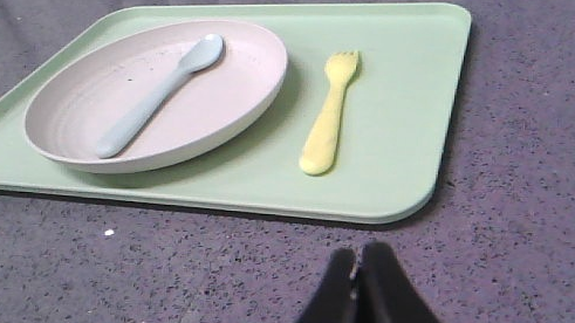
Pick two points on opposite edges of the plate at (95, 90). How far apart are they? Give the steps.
Real span ≈ 19.0 cm
Opposite edges: (30, 144), (286, 51)
Span in the image = sqrt((286 - 30)^2 + (144 - 51)^2) = 272 px
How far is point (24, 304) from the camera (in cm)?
32.2
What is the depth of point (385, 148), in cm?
38.2
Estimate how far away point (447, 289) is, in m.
0.291
